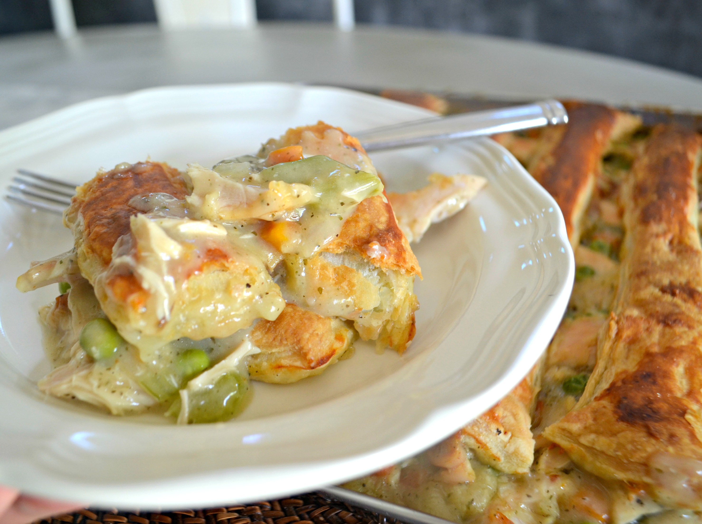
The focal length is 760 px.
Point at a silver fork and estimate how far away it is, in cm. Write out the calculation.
Location: (371, 142)
Edge pixels: (5, 197), (565, 112)
Size in the image = √((565 - 5)² + (197 - 112)²) = 566 px
Actual size ≈ 19.1 cm
Distance = focal length · actual size / size in the image = 760 · 19.1 / 566 = 25.6 cm
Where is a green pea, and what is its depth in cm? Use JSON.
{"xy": [100, 339], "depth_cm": 17.8}
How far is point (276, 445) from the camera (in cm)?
16.0
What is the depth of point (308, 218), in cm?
19.5
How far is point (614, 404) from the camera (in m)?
0.18
